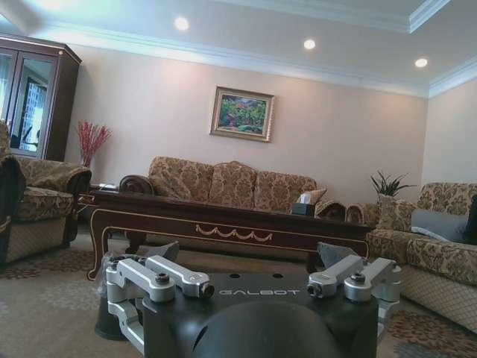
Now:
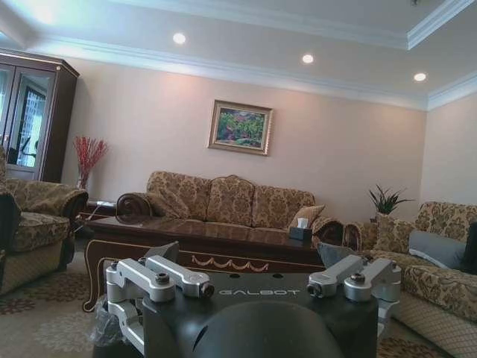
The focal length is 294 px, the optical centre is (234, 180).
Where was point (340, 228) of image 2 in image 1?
[342, 210]
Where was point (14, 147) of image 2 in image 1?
[16, 134]
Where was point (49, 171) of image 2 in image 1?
[51, 157]
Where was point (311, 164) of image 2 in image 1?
[313, 151]
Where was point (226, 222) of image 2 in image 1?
[229, 205]
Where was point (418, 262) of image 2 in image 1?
[420, 237]
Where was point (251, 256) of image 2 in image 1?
[255, 227]
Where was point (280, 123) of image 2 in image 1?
[282, 110]
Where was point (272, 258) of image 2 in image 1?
[276, 228]
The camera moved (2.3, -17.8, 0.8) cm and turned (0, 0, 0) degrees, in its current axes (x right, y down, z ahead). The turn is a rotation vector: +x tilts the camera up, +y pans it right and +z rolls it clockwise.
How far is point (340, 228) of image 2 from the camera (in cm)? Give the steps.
Match in image 1: (342, 210)
Lens distortion: small
Corrected for the turn = (342, 210) rotated by (0, 0, 0) degrees = (342, 210)
Disparity in y = 210 - 228 = -18 px
Pixels from centre = 210 - 180 = 30 px
Depth = (focal length · move down - pixels from centre · move ahead) / disparity = (294 · (-17.8) - 30 · 0.8) / (-18) = (-5233.2 - 24) / (-18) = -5257.2 / (-18) = 292.1 cm
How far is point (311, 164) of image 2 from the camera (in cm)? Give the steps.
Match in image 1: (313, 151)
Lens distortion: small
Corrected for the turn = (313, 151) rotated by (0, 0, 0) degrees = (313, 151)
Disparity in y = 151 - 164 = -13 px
Pixels from centre = 151 - 180 = -29 px
Depth = (focal length · move down - pixels from centre · move ahead) / disparity = (294 · (-17.8) - (-29) · 0.8) / (-13) = (-5233.2 - (-23.2)) / (-13) = -5210 / (-13) = 400.8 cm
